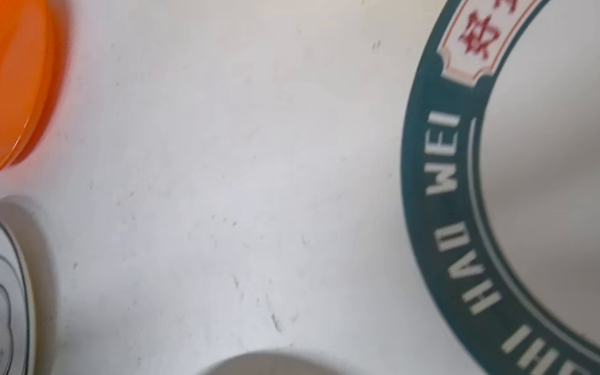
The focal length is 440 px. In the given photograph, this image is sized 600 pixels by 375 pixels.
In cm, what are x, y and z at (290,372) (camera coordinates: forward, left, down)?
(19.1, 0.4, 7.8)

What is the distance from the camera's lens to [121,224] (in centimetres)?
28.0

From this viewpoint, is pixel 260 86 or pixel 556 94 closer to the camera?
pixel 556 94

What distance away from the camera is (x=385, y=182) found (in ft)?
0.61

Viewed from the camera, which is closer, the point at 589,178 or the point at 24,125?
the point at 589,178

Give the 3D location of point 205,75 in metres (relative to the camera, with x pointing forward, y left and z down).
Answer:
(0.261, 0.050, -0.055)

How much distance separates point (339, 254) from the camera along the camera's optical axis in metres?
0.19

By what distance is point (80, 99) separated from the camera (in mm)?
332

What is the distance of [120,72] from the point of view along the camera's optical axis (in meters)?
0.31

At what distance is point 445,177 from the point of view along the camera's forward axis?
160 millimetres

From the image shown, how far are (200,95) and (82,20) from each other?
14.5 cm

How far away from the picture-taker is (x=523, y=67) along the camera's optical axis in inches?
6.50

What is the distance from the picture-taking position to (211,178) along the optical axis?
243 mm

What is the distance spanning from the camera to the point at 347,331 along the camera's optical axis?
179 millimetres

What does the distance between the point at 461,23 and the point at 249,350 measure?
15.6 centimetres

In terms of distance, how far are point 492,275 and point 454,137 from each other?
0.05m

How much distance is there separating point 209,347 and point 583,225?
174 millimetres

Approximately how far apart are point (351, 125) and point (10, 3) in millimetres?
327

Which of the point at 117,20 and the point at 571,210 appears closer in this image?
the point at 571,210

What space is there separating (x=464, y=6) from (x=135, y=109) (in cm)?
20.5

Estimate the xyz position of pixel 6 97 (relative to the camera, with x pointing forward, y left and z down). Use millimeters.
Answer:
(391, 233, -63)

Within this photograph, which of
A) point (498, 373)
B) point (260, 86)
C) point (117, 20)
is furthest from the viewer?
point (117, 20)

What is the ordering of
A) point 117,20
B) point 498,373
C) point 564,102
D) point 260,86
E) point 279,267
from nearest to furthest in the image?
1. point 498,373
2. point 564,102
3. point 279,267
4. point 260,86
5. point 117,20
